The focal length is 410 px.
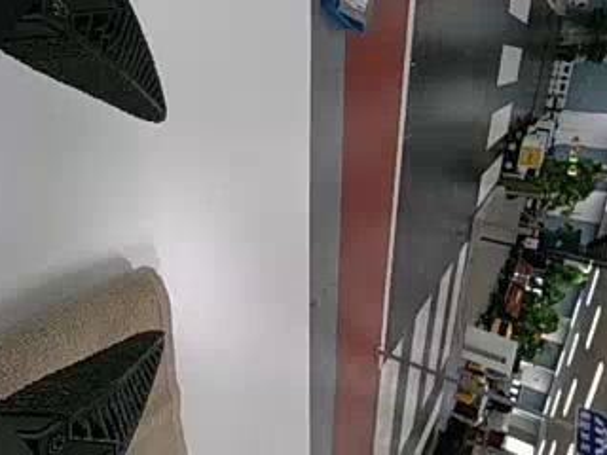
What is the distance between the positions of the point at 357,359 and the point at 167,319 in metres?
3.115

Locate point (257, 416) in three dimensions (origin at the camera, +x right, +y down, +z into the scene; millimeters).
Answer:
(-58, 237, 519)

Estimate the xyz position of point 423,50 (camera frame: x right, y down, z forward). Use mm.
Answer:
(917, -1349, 3052)

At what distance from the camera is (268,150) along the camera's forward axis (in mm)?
425

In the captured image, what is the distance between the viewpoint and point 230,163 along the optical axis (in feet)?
1.274

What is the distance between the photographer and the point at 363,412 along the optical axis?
368.9 centimetres

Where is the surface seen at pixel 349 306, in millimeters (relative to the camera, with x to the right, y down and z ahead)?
(331, 554, 2884)

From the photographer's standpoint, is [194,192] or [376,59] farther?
[376,59]

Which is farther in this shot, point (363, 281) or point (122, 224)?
point (363, 281)

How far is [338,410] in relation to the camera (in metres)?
3.162

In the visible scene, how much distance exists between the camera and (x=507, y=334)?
8.770 metres

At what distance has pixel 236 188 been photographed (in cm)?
40.1

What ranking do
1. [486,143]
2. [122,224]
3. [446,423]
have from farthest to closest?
[446,423]
[486,143]
[122,224]

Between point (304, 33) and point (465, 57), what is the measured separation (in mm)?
4295

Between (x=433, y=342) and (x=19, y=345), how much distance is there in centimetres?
579.9

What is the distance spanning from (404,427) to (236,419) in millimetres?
5498

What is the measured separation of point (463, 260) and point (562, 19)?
10333 millimetres

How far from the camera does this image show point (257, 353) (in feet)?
1.603

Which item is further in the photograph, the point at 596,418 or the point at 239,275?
the point at 596,418

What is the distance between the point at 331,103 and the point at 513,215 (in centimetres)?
856.6

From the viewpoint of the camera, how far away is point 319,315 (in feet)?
8.222

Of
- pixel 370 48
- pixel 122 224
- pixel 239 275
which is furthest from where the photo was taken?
pixel 370 48

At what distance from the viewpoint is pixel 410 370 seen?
4.825 metres
